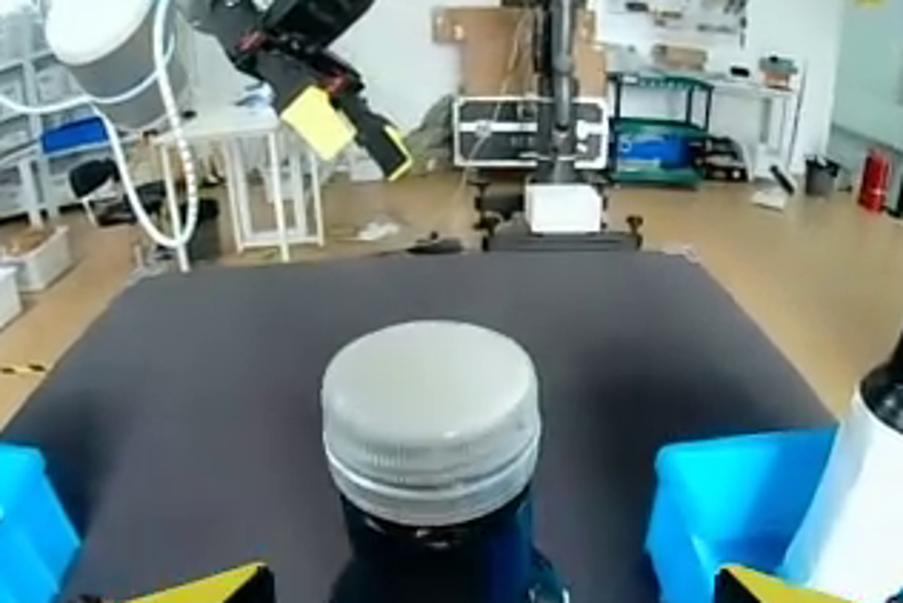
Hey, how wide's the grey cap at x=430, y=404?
The grey cap at x=430, y=404 is roughly 37 mm across.
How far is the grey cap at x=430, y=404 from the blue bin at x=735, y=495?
In the real scene, the grey cap at x=430, y=404 and the blue bin at x=735, y=495 are separated by 246 mm, point to point.
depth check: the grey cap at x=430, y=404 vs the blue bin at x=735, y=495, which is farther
Between the grey cap at x=430, y=404 and the blue bin at x=735, y=495, the greater distance from the camera belongs to the blue bin.
